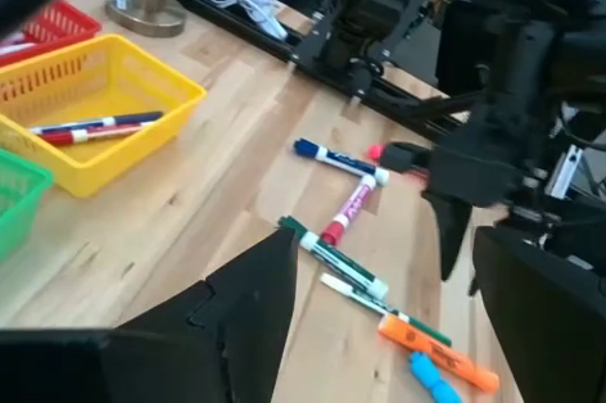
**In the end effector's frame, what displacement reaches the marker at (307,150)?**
6.3 cm left, 8.3 cm down, 37.2 cm forward

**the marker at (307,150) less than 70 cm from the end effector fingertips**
yes

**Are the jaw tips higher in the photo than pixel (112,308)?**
yes

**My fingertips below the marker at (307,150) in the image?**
yes

